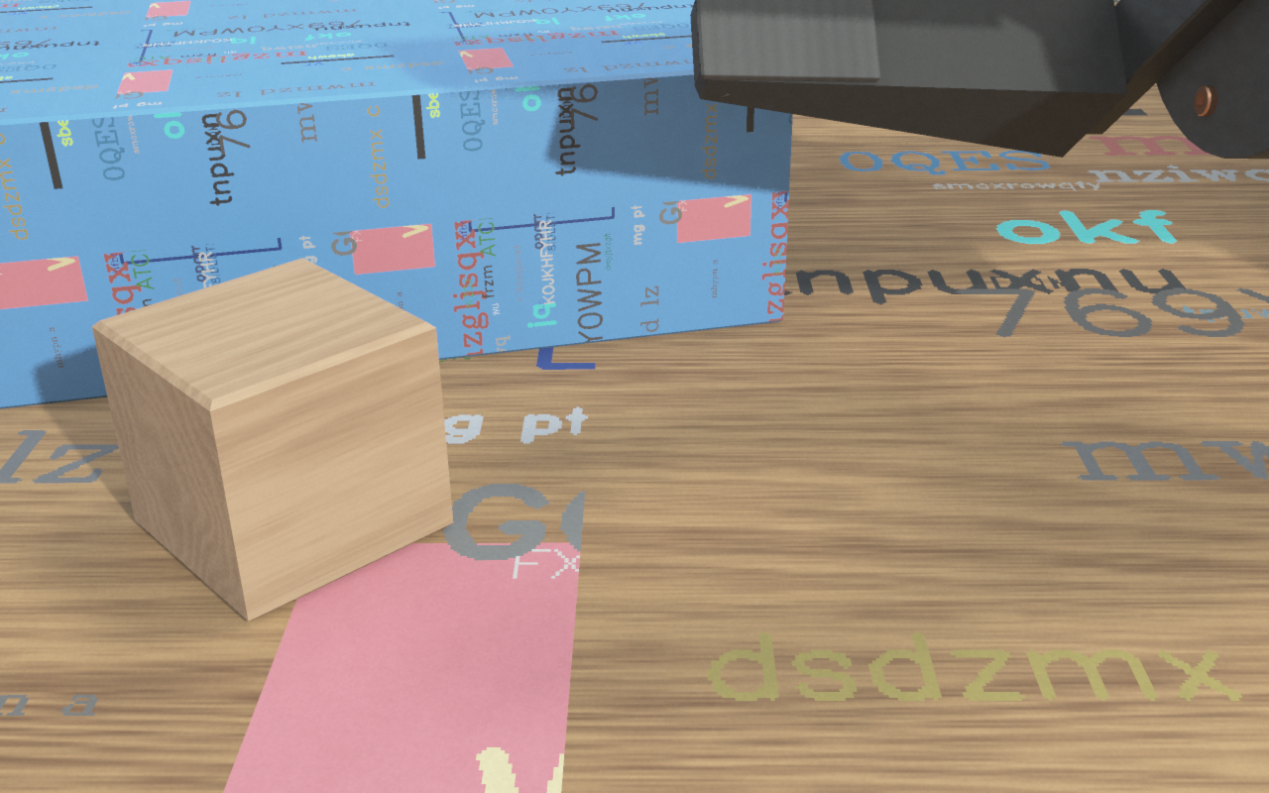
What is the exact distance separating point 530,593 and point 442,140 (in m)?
0.101

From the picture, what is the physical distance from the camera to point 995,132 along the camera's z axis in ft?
0.808

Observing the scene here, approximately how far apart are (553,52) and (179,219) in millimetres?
86

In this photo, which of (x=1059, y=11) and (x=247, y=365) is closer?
(x=247, y=365)

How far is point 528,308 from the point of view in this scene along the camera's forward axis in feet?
0.958

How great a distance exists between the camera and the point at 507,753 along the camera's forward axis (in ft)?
0.612

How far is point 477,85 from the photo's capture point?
26.8cm

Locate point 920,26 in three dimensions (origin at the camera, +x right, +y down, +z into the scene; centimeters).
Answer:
(4.9, -6.4, 23.1)

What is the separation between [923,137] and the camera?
0.430 m

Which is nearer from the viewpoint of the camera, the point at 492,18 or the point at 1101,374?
the point at 1101,374

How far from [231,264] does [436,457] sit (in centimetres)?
7.6

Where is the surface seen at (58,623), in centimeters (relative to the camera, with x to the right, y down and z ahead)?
(-9.1, 3.6, 21.3)

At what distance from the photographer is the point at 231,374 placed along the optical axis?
0.201m

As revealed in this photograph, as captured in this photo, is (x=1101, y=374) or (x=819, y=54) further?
(x=1101, y=374)

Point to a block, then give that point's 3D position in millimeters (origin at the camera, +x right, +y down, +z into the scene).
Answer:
[279, 429], at (-54, 5, 203)

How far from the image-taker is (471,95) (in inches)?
10.53

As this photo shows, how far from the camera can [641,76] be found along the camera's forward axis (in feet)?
0.899

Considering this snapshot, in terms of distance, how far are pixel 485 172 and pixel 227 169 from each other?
0.051m
